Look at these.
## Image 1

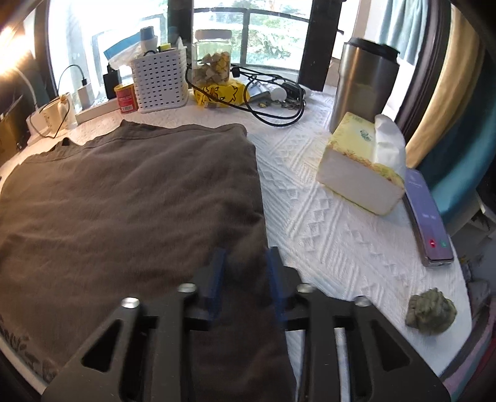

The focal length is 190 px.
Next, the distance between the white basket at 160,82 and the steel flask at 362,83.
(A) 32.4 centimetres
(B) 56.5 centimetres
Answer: A
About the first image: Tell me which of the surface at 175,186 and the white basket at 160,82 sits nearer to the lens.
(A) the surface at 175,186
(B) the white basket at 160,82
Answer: A
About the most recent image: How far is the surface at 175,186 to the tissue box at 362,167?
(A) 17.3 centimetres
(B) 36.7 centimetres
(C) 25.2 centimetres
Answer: A
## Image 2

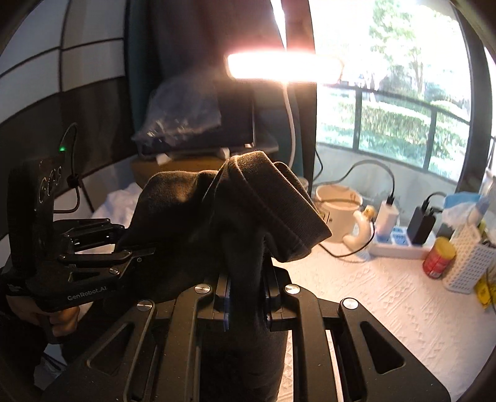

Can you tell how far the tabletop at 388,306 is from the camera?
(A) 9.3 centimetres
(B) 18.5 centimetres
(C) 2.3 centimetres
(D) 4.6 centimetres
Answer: B
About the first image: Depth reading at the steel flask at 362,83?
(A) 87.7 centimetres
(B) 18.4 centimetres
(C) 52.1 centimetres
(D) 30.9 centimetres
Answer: B
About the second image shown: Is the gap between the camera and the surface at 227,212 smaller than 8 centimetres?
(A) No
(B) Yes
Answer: A
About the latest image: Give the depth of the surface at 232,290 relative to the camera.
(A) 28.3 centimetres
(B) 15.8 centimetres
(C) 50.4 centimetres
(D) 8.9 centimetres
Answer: D
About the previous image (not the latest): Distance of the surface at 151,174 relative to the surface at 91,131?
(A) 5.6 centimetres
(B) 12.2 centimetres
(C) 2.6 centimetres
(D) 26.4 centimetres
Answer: D
